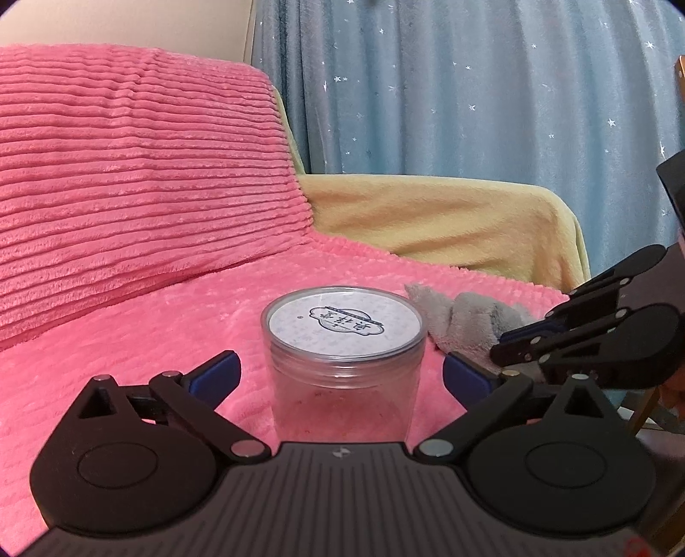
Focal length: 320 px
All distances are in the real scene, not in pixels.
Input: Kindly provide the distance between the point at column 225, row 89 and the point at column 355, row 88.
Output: Approx. 36.2cm.
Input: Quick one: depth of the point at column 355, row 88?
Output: Approx. 73.4cm.
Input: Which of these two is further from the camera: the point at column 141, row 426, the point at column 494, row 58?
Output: The point at column 494, row 58.
